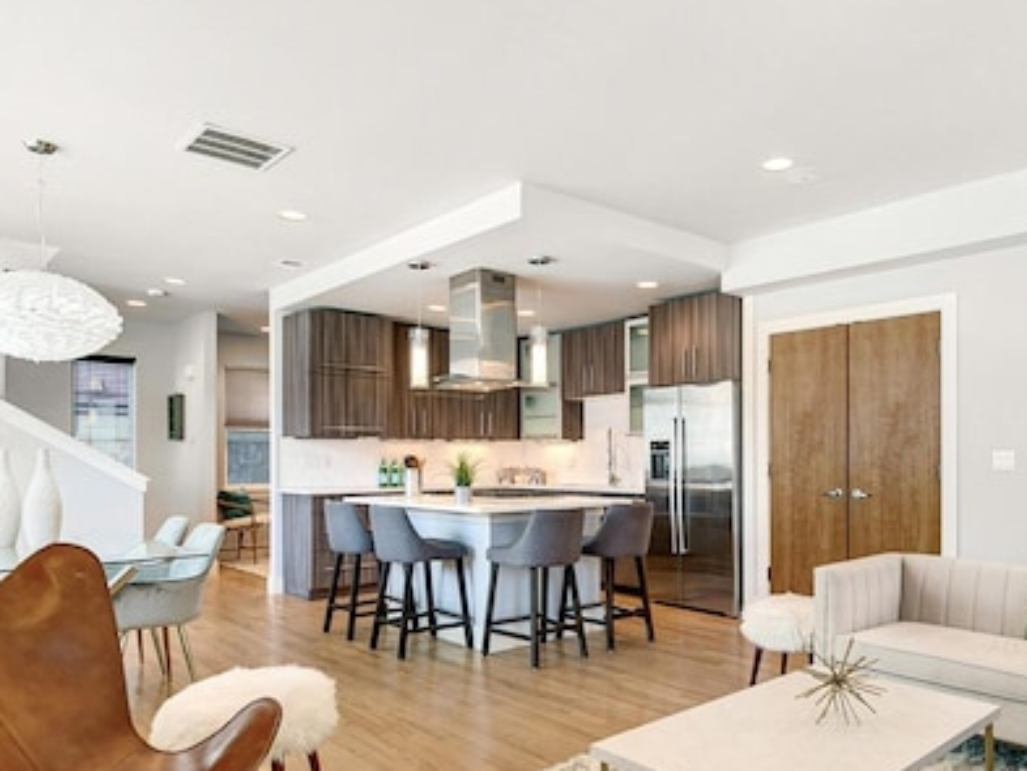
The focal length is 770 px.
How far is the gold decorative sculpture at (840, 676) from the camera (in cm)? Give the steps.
Opposite edges: (801, 699), (867, 656)
Physical size ≈ 24.0 cm
Size in pixels = √((867 - 801)² + (699 - 656)²) = 79 px
Distance from the camera = focal length × physical size / size in pixels = 770 × 24.0 / 79 = 233.9 cm
